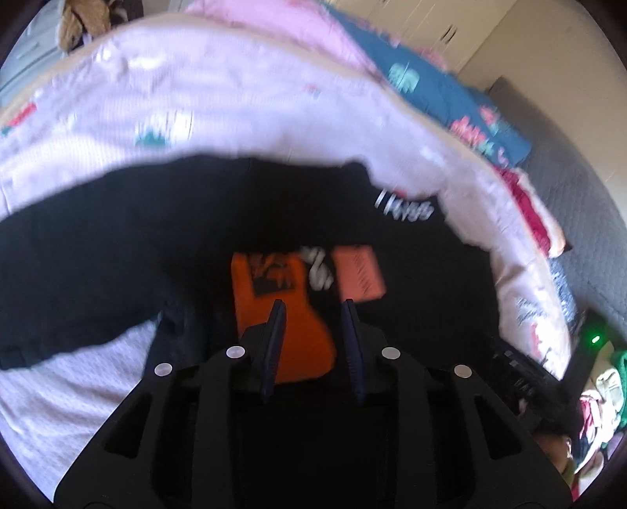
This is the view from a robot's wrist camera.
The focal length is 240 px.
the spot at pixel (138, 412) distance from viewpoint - 4.5cm
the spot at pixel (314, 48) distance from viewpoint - 68.1cm
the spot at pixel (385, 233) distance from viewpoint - 24.8cm
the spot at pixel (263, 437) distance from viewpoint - 11.0cm
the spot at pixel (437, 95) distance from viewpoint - 68.3cm
